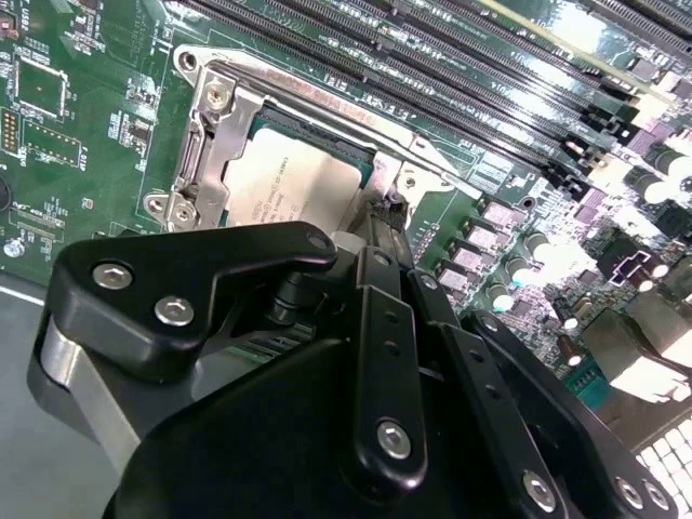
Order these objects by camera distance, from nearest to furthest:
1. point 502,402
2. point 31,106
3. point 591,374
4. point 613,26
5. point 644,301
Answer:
point 502,402, point 613,26, point 31,106, point 644,301, point 591,374

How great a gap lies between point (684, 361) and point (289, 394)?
0.157 metres

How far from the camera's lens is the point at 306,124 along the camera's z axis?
0.141 meters

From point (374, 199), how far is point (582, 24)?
80 millimetres

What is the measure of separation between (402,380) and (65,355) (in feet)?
0.192

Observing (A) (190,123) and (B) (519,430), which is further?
(A) (190,123)

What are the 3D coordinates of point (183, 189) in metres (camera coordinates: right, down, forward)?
(-0.058, -0.024, 0.154)

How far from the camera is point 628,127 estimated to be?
0.125 meters

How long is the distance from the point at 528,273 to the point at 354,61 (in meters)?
0.098

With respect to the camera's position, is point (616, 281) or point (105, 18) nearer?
point (105, 18)

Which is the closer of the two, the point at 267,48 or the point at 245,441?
the point at 245,441

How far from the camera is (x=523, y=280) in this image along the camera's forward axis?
163mm

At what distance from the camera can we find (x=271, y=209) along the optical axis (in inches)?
6.01

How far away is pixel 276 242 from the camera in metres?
0.104

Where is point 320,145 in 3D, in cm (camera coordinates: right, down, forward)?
(-0.8, -3.7, 14.2)

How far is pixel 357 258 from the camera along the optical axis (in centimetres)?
12.1

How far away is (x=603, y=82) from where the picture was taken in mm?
130

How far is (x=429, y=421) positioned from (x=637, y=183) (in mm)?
123

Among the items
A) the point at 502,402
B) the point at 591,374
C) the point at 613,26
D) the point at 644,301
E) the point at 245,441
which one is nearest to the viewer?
the point at 245,441

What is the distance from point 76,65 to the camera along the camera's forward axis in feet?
0.454

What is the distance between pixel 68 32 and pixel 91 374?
0.391 ft

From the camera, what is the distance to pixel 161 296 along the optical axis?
0.074 meters

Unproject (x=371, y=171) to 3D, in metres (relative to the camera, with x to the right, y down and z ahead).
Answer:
(0.009, -0.029, 0.145)
